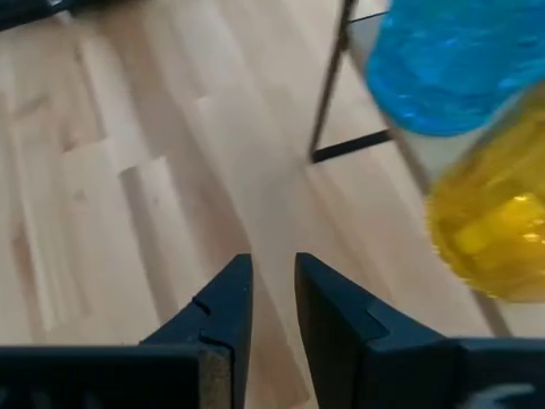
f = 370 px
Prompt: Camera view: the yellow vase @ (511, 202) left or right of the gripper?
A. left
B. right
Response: B. right

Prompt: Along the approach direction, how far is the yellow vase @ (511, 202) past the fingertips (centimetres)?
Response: 0.7 centimetres.

